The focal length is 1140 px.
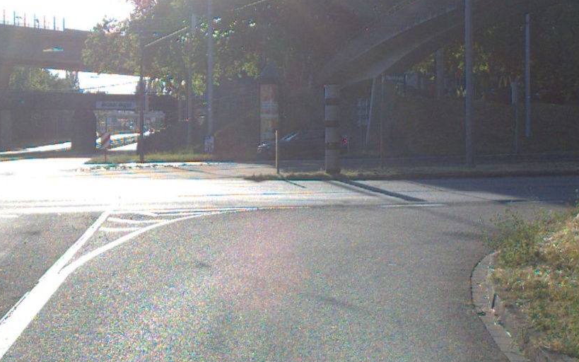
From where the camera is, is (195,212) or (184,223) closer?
(184,223)

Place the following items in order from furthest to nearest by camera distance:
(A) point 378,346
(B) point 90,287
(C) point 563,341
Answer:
(B) point 90,287, (A) point 378,346, (C) point 563,341

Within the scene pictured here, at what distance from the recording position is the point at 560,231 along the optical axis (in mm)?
14888

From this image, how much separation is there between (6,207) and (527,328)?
1443cm

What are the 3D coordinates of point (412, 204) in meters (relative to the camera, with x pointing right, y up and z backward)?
(2.43, -0.44, -22.87)

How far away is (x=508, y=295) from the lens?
1003 centimetres

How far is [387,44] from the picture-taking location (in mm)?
65662

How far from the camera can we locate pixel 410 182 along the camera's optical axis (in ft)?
98.5

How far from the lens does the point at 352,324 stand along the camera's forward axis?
30.1 ft

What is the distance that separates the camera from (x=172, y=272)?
12.1 m

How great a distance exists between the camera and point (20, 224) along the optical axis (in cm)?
1752

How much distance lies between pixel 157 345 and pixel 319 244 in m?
7.18

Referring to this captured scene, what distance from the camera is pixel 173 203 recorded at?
22.2 meters

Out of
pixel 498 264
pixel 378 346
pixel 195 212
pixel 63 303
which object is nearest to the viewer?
pixel 378 346

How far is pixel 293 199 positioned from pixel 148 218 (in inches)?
204

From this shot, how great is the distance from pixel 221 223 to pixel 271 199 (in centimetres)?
563

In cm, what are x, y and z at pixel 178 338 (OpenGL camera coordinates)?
(-81, -108, -828)

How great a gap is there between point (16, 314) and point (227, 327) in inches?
70.5

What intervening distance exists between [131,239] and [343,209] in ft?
21.2

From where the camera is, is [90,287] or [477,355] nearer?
[477,355]

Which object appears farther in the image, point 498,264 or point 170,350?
point 498,264

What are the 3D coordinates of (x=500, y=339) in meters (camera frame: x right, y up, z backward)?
(1.57, -1.12, -8.69)

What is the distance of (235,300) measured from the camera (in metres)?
10.1
